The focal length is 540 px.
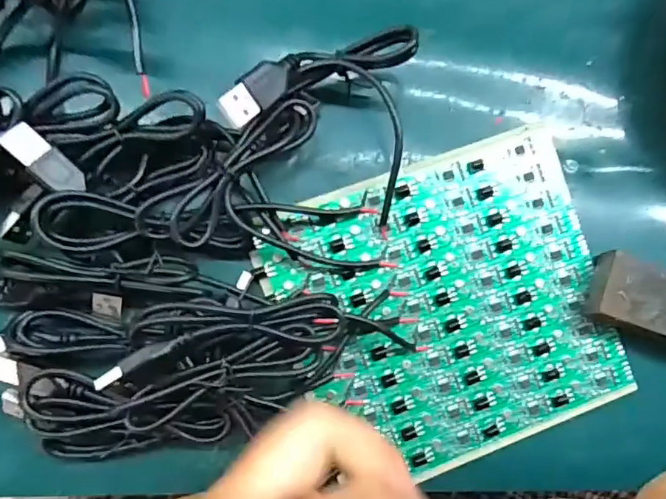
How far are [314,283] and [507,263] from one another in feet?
0.305

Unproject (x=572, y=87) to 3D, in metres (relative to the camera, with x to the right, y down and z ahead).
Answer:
(0.120, -0.080, 0.267)

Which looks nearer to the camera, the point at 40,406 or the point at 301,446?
the point at 301,446

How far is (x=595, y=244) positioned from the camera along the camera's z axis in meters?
0.255

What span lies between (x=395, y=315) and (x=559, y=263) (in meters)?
0.085

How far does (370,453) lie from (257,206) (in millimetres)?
123

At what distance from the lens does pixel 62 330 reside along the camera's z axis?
24.5 centimetres

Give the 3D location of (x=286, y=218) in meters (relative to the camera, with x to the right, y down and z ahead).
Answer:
(-0.020, -0.013, 0.258)

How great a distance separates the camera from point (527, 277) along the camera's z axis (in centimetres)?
25.5

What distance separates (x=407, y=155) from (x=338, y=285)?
70 mm

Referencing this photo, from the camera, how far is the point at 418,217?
25.8 cm

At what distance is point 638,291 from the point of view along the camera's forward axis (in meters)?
0.232

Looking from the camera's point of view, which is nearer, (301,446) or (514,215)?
(301,446)

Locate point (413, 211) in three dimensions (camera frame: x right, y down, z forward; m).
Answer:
(0.039, -0.017, 0.258)

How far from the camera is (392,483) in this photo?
16.1 cm

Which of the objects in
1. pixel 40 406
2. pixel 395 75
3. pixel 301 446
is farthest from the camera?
pixel 395 75

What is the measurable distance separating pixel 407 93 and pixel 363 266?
8.5 cm

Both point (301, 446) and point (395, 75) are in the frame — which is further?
point (395, 75)

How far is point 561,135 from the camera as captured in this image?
263mm

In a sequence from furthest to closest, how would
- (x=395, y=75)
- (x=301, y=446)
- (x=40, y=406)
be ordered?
1. (x=395, y=75)
2. (x=40, y=406)
3. (x=301, y=446)

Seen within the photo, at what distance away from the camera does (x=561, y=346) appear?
9.81 inches

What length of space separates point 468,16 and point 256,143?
12.1 centimetres

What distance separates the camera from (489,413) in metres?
0.246
